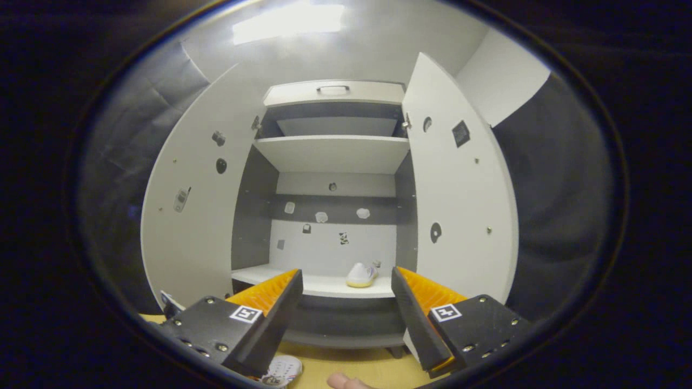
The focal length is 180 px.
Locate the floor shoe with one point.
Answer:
(281, 371)

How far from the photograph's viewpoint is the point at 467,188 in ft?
0.66

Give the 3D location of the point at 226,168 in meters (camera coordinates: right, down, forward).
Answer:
(-0.295, -0.084, 0.345)

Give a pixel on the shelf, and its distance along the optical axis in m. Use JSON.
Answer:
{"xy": [319, 283], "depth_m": 0.420}

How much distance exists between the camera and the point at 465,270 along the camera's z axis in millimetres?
181

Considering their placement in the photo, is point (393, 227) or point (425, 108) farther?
point (393, 227)

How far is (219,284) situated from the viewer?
280 mm

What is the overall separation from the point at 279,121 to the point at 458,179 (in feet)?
2.10

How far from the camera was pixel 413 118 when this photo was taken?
0.40 m

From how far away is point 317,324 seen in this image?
39.3 cm

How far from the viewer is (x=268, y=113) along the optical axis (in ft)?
1.67

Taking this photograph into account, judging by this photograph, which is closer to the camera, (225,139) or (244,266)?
(225,139)

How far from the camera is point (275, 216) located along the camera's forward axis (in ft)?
2.21

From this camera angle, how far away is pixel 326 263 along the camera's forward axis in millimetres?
623

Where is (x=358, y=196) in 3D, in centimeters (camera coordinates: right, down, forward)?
(4.5, -0.7, 69.4)

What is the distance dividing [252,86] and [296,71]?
998 mm

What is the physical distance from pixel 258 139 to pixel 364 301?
0.77m

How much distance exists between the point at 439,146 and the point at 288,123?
56.5 centimetres

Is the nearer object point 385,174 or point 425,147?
point 425,147
